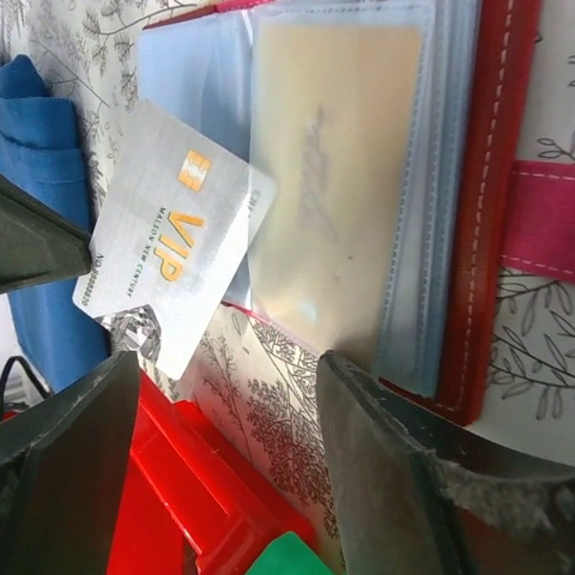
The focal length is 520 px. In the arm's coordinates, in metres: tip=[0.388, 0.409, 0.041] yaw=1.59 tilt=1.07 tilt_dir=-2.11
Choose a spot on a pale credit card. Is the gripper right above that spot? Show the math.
Pale credit card: at (187, 204)
Going straight down, the gripper lands at: (294, 335)
Offset right in the picture ≈ -0.034 m
Offset up in the picture ≈ 0.038 m
Picture right, in the arm's axes = (cos(yaw), sin(yaw)) = (cos(1.59), sin(1.59)) = (-0.019, 1.000)
Picture up, in the arm's axes = (-sin(yaw), cos(yaw)) = (-1.000, -0.019)
Move = offset right * picture right + offset up * picture up = -0.034 * (-0.019, 1.000) + 0.038 * (-1.000, -0.019) = (-0.037, -0.035) m
Target = tip + move = (0.388, 0.409) + (-0.037, -0.035) = (0.351, 0.374) m
Length of the move = sqrt((-0.037)^2 + (-0.035)^2) = 0.051 m
Lined up (within 0.02 m)? 0.051 >= 0.02, so no
